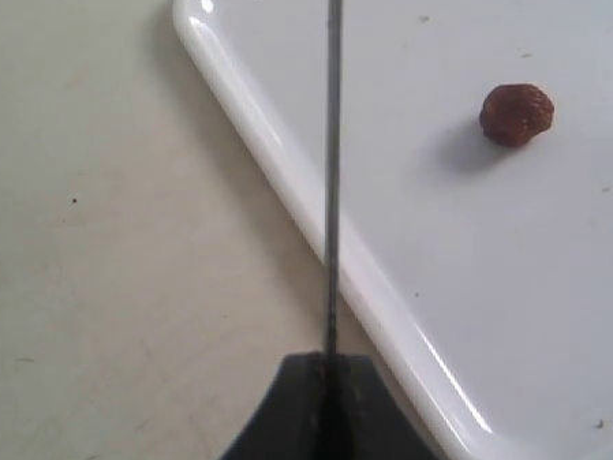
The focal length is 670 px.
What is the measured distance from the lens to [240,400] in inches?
9.38

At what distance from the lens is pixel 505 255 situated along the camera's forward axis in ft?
0.805

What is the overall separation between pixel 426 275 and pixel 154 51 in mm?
160

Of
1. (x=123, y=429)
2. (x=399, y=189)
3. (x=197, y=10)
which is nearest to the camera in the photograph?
(x=123, y=429)

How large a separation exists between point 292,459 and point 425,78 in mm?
224

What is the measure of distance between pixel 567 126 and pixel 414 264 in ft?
0.276

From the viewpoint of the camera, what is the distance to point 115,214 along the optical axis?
0.899 feet

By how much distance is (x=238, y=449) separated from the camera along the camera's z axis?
0.085 meters

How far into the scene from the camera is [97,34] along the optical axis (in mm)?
313

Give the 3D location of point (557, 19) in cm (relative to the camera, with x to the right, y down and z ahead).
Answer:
(10.7, -8.9, 28.4)

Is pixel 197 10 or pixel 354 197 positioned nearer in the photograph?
pixel 354 197

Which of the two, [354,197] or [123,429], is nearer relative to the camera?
[123,429]

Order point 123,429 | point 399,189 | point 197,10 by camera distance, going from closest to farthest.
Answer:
point 123,429, point 399,189, point 197,10

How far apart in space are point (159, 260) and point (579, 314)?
6.18 inches

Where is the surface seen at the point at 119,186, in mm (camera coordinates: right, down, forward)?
(-77, -18, 279)

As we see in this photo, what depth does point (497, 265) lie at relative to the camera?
0.802 feet

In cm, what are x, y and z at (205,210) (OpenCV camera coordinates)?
(-4.0, -0.8, 27.0)

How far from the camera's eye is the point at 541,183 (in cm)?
25.5

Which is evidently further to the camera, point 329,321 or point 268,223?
point 268,223

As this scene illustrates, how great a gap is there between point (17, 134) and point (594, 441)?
256 mm

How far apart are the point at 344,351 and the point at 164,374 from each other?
0.066 meters

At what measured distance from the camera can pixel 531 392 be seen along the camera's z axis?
0.226 metres

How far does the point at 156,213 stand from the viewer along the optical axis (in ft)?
0.893
